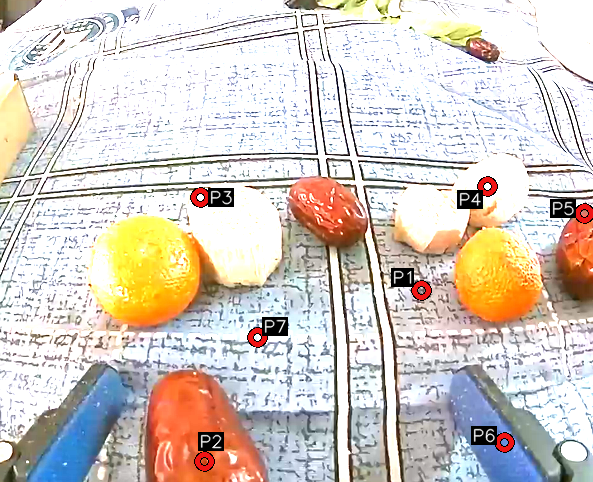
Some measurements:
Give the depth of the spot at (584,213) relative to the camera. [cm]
Around 13.3 centimetres.

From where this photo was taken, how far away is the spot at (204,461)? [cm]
Around 7.5 centimetres.

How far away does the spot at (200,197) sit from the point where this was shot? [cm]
Around 12.5 centimetres.

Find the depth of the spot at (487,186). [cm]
Around 13.8 centimetres.

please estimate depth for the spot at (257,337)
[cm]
Around 11.9 centimetres.

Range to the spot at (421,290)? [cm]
Around 13.1 centimetres.

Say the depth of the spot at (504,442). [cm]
Around 7.1 centimetres.

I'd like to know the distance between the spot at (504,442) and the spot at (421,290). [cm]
Around 6.6 centimetres.

